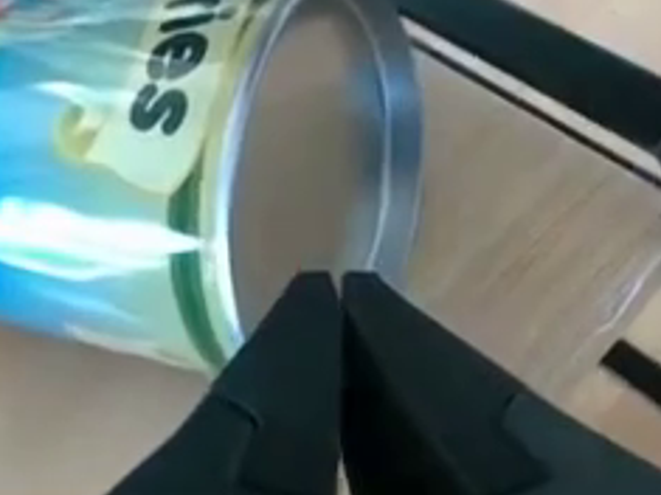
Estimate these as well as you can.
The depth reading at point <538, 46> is 130 mm.
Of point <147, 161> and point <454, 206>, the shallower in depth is point <147, 161>.
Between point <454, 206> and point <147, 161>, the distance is 68 mm.
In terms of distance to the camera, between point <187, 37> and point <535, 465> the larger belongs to point <187, 37>.
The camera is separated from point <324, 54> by 134 mm.
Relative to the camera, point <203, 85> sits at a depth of 116 mm.
